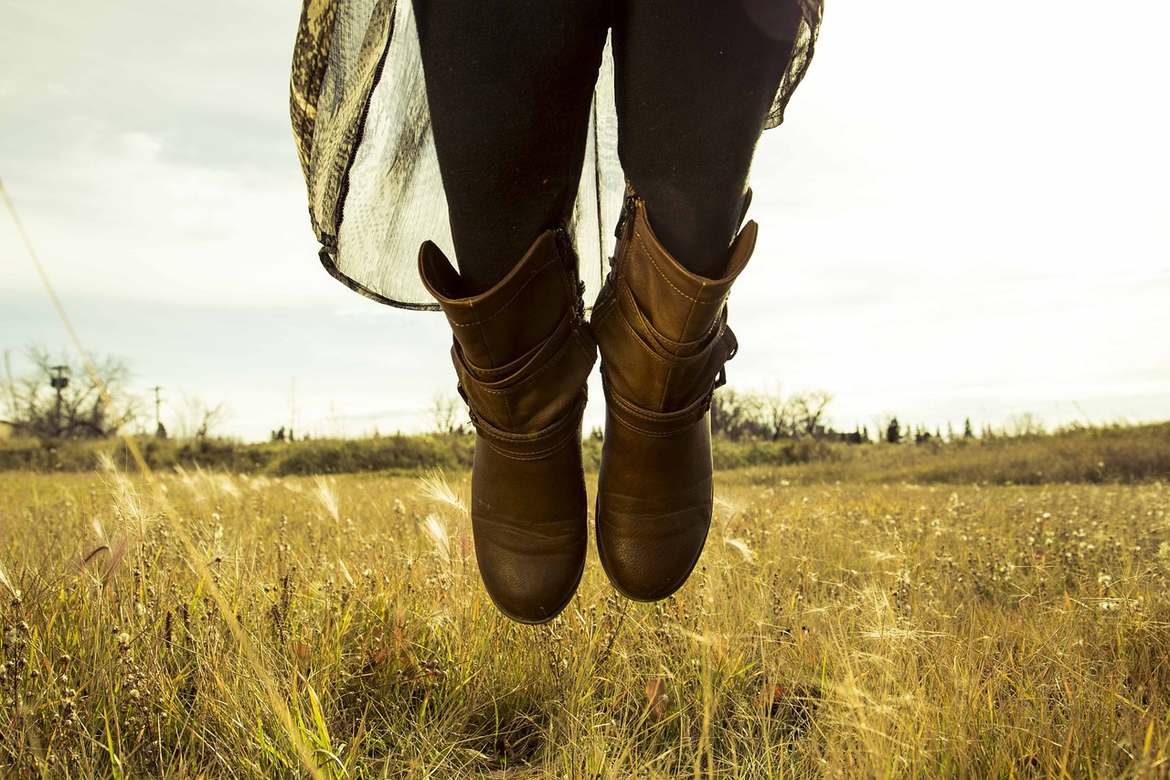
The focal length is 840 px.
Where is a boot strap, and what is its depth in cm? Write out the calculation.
Pixel: (534, 439)
Endpoints: (480, 437), (579, 430)
Apparent size = sqrt((579 - 480)**2 + (437 - 430)**2) = 99 px
Real size ~ 8.4 cm
Depth = focal length * real size / apparent size = 840 * 8.4 / 99 = 71.3 cm
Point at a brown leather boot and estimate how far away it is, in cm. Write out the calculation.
Pixel: (659, 407)
Endpoints: (644, 207), (648, 600)
Apparent size = sqrt((648 - 644)**2 + (600 - 207)**2) = 393 px
Real size ~ 32.8 cm
Depth = focal length * real size / apparent size = 840 * 32.8 / 393 = 70.1 cm
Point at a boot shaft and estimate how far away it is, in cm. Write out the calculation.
Pixel: (663, 321)
Endpoints: (643, 204), (660, 412)
Apparent size = sqrt((660 - 643)**2 + (412 - 204)**2) = 209 px
Real size ~ 16.2 cm
Depth = focal length * real size / apparent size = 840 * 16.2 / 209 = 65.1 cm
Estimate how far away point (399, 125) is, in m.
0.782
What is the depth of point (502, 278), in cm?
63.2
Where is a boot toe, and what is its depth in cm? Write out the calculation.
Pixel: (530, 578)
Endpoints: (480, 571), (578, 582)
Apparent size = sqrt((578 - 480)**2 + (582 - 571)**2) = 99 px
Real size ~ 8.6 cm
Depth = focal length * real size / apparent size = 840 * 8.6 / 99 = 73.0 cm
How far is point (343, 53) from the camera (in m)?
0.647
